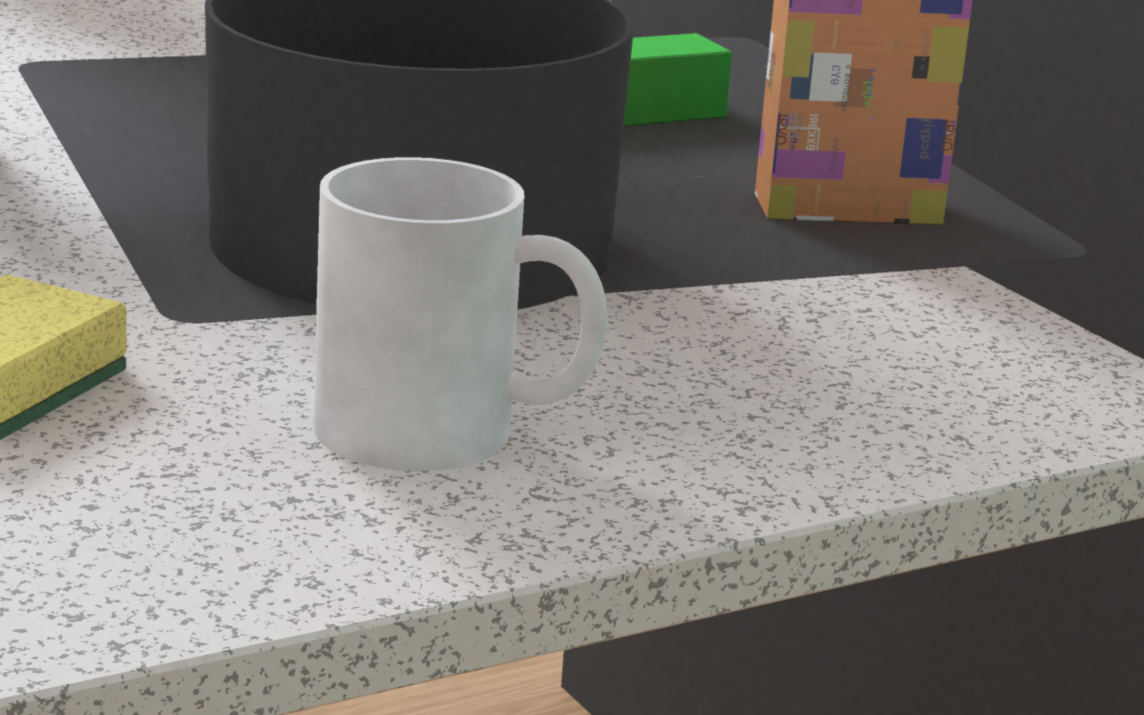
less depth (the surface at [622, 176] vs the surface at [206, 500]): surface at [206, 500]
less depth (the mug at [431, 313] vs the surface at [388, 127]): mug at [431, 313]
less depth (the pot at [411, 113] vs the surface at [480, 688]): pot at [411, 113]
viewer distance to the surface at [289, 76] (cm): 105.7
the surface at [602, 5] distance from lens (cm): 117.7
